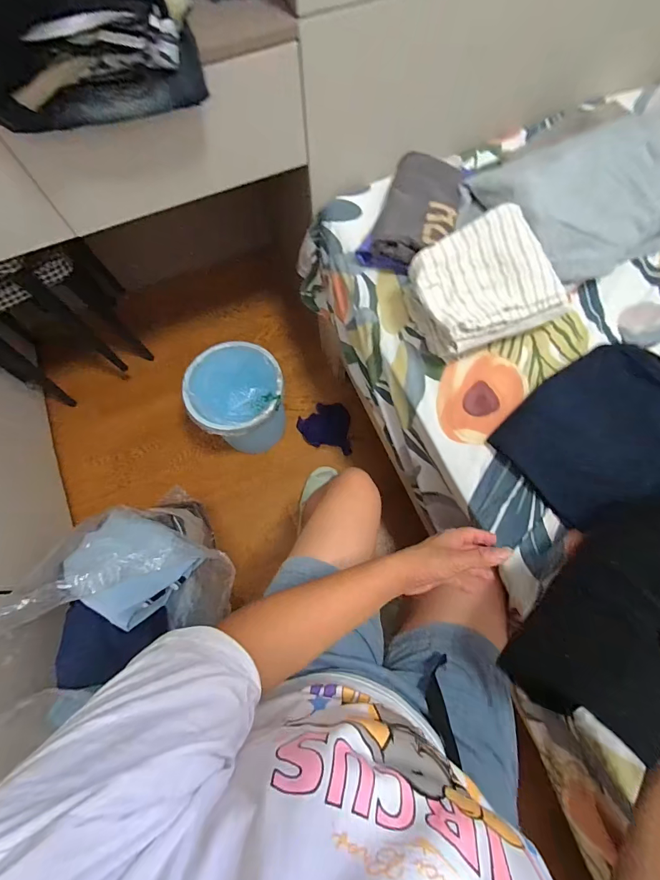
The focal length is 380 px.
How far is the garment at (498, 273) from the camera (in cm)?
58.7
